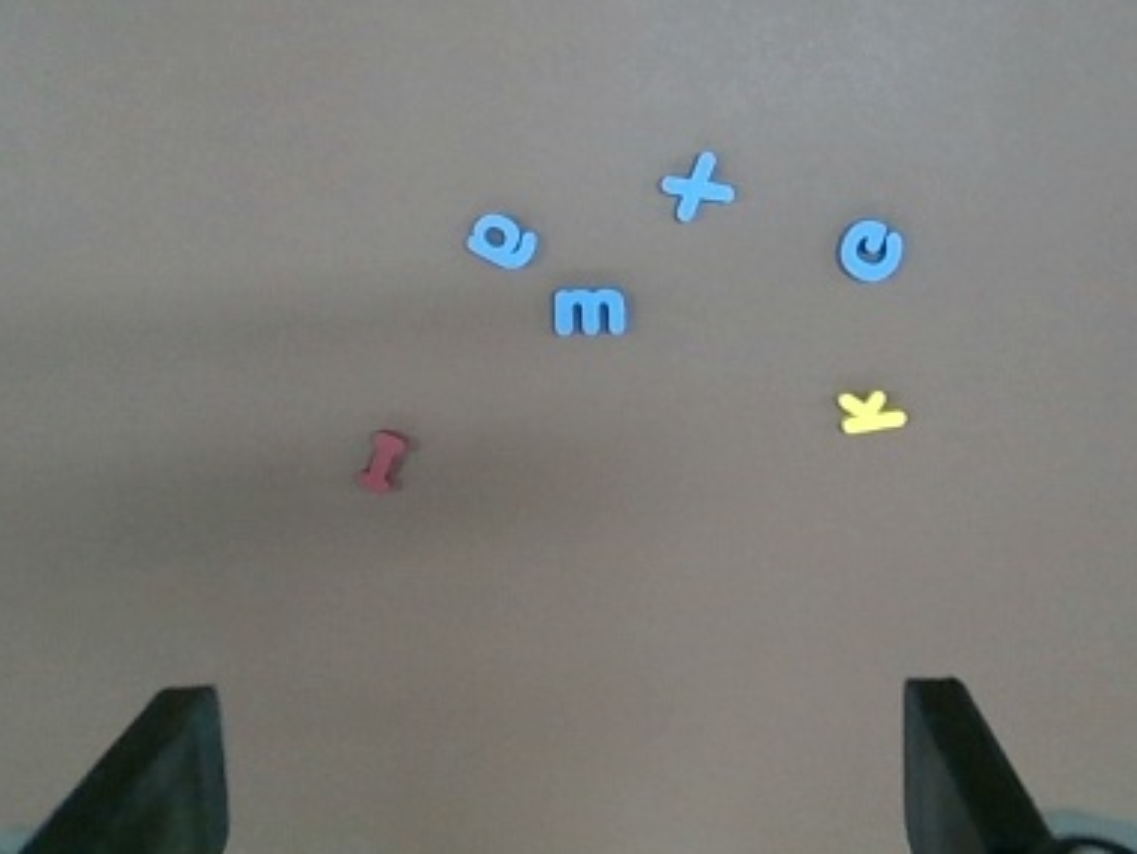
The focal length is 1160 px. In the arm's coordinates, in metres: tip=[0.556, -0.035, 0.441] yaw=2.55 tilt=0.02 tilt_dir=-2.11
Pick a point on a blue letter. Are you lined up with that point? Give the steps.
Blue letter: at (586, 309)
Where the gripper would land: (614, 307)
Error right in the image ≈ -0.015 m
Error up in the image ≈ -0.001 m
Image right, in the arm's axes = (cos(yaw), sin(yaw)) = (cos(2.55), sin(2.55)) = (-0.830, 0.558)
Image up, in the arm's axes = (-sin(yaw), cos(yaw)) = (-0.558, -0.830)
Move = error right × image right + error up × image up = -0.015 × (-0.830, 0.558) + (-0.001) × (-0.558, -0.830) = (0.013, -0.008) m
Goal = tip + move = (0.556, -0.035) + (0.013, -0.008) = (0.569, -0.043) m
Length of the move = √(0.013² + (-0.008)²) = 0.015 m
Lined up (within 0.02 m)? 0.015 < 0.02, so yes
